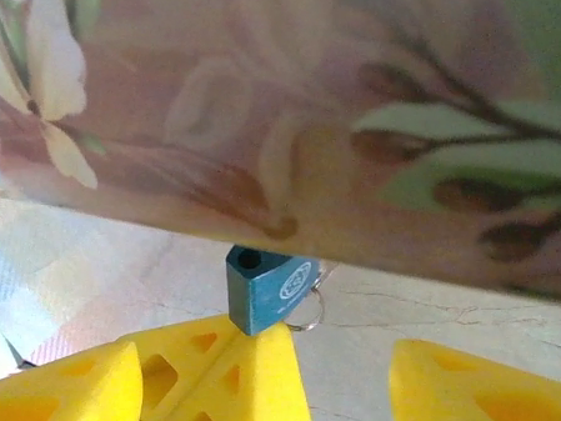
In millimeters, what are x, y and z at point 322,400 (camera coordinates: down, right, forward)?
(91, 20, 242)

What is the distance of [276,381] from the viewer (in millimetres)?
115

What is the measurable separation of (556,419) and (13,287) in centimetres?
47.9

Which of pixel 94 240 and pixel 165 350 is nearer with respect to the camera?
pixel 165 350

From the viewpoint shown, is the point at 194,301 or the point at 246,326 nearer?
the point at 246,326

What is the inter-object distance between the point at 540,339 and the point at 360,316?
0.060 meters

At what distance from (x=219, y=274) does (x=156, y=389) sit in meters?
0.106

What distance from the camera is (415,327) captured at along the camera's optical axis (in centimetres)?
17.4

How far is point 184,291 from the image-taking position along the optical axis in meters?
0.256

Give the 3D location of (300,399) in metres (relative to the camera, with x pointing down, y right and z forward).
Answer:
(0.045, 0.005, 0.121)

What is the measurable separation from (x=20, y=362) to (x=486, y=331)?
70.5cm

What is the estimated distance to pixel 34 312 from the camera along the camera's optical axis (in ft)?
1.508

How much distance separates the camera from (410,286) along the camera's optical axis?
6.42 inches

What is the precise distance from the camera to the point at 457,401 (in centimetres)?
7.1

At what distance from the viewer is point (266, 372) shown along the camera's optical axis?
0.113 metres

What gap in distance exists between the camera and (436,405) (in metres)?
0.073

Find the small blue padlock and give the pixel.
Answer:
(264, 284)

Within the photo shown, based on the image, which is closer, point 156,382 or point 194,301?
point 156,382
